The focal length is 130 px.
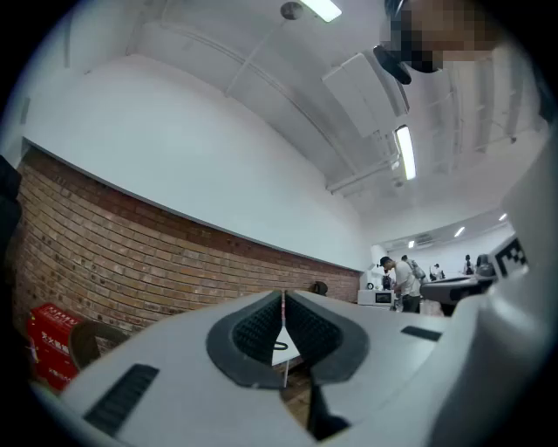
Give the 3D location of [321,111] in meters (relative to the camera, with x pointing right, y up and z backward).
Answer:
(0.598, 1.657, -1.540)

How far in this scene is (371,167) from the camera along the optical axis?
5.894ft

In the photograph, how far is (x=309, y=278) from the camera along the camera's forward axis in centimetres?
156.4

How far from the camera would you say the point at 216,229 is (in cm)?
91.8

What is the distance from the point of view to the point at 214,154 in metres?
0.996

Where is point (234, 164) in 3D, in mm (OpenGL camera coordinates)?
(-430, 547, -1116)

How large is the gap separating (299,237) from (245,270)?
689 millimetres

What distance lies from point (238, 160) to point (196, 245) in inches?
33.75

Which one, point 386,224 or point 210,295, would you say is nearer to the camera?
point 210,295

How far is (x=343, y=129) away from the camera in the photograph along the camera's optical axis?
1.739 m

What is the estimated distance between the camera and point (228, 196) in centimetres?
100.2

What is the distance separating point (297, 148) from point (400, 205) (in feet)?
10.162

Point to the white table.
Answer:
(281, 354)

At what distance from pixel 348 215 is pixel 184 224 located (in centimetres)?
302.0

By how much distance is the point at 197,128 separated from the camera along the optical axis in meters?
0.929

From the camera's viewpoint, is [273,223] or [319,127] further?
[319,127]

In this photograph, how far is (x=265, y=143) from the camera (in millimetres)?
1519

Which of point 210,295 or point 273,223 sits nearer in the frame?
point 210,295
